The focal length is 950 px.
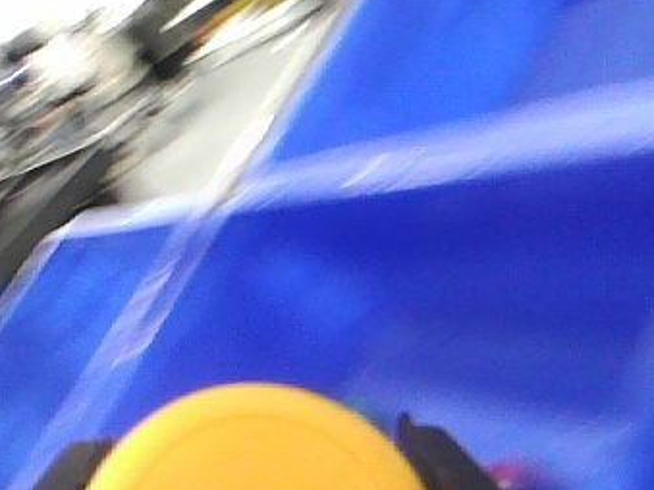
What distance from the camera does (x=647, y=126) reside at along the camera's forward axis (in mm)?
379

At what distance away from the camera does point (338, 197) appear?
55.8 cm

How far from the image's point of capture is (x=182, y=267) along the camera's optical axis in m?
0.71

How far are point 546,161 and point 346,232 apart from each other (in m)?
0.20

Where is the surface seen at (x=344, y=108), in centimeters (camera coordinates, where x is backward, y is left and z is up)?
(-72.2, -1.3, 10.3)

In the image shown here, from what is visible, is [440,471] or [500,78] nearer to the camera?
[440,471]

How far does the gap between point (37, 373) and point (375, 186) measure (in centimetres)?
64.5

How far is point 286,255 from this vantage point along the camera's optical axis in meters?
0.68

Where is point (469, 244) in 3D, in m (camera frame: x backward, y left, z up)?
(-0.523, -0.077, 0.001)

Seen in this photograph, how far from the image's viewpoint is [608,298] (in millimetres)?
497

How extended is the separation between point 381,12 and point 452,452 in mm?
664

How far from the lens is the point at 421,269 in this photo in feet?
1.94

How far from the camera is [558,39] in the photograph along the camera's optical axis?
812mm

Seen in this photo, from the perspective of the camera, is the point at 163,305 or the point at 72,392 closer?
the point at 163,305

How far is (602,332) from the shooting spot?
53.4 centimetres

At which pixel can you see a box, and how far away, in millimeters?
(629, 288), 475 millimeters

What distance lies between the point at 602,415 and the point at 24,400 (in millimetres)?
701

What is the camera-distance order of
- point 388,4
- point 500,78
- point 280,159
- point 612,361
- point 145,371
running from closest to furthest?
point 612,361, point 145,371, point 280,159, point 388,4, point 500,78
